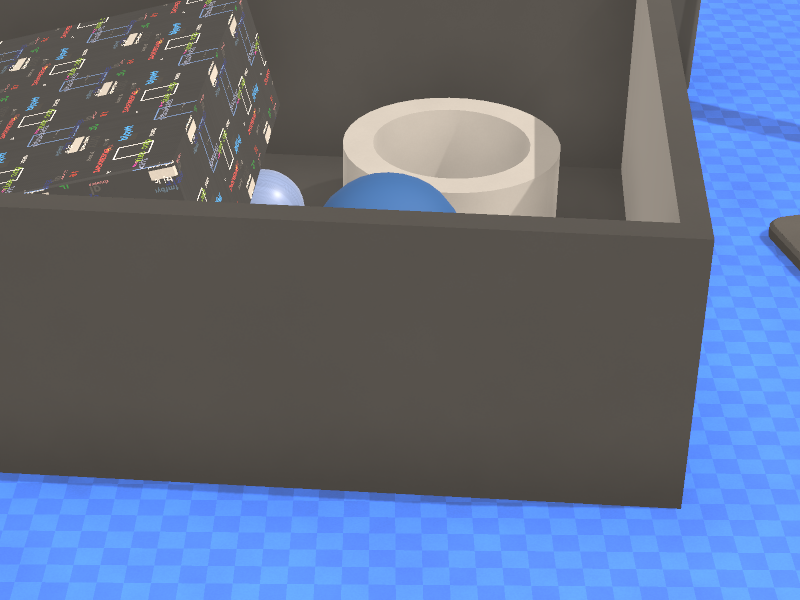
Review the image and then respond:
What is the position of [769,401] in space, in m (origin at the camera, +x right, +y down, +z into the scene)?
(0.158, 0.043, 0.741)

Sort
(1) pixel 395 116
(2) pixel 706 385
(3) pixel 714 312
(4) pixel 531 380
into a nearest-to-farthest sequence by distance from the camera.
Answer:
(4) pixel 531 380, (2) pixel 706 385, (3) pixel 714 312, (1) pixel 395 116

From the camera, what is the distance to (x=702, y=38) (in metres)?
1.088

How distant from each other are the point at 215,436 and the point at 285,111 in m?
0.289

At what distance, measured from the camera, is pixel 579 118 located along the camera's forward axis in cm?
90.9

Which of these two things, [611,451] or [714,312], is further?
[714,312]

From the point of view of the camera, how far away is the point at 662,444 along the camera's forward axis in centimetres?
66.1

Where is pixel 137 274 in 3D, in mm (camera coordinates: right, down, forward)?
(-97, -9, 638)

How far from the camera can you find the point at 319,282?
635 millimetres

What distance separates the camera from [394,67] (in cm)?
90.1

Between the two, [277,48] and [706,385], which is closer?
[706,385]

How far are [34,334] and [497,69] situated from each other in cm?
33.5

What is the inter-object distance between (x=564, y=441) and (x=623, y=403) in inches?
1.11

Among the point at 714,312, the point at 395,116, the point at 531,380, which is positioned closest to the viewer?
the point at 531,380

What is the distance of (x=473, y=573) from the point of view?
641mm

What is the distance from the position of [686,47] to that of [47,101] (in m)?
0.385

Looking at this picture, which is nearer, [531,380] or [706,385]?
[531,380]

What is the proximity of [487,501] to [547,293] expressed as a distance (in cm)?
9.6

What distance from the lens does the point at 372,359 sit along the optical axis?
0.650m

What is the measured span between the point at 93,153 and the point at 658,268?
0.802 ft

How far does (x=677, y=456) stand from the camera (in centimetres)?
66.4

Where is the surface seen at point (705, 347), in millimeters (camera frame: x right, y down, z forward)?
(137, 21, 778)

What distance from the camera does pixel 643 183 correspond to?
0.784 metres
